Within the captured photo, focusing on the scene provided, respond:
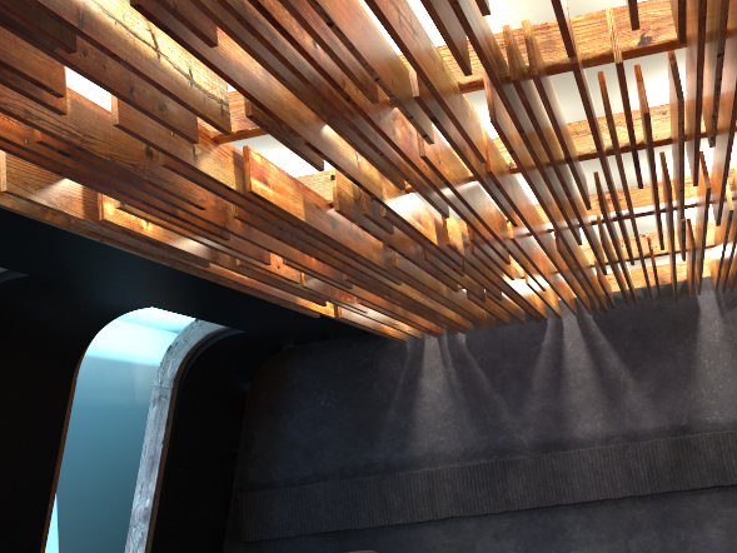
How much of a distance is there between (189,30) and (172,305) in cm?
486

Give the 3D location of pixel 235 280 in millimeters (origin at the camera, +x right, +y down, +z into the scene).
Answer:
(-796, 21, 6616)

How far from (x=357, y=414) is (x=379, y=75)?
741 cm

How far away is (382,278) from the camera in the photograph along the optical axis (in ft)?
23.8

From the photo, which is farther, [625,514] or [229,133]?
[625,514]

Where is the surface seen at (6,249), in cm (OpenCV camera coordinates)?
(-185, -14, 564)

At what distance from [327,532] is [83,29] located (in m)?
8.25

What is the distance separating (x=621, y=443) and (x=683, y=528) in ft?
2.83

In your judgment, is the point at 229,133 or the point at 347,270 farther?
the point at 347,270

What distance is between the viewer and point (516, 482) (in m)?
10.1

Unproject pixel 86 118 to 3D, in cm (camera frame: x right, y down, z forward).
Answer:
(-101, -57, 389)

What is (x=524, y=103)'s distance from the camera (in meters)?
3.94

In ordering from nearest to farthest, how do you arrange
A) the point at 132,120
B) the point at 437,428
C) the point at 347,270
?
the point at 132,120 → the point at 347,270 → the point at 437,428

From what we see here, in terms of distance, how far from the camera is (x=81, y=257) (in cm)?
600

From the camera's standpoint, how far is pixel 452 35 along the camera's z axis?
10.8ft

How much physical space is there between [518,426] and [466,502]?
2.75 ft

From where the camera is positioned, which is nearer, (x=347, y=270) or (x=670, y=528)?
(x=347, y=270)

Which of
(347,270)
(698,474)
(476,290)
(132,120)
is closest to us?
(132,120)

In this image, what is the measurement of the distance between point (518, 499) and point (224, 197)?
6182mm

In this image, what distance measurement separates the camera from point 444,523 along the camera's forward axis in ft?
33.7

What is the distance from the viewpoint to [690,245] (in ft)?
25.2

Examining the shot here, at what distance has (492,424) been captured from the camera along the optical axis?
10.3 m

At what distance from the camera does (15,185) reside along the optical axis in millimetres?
4281
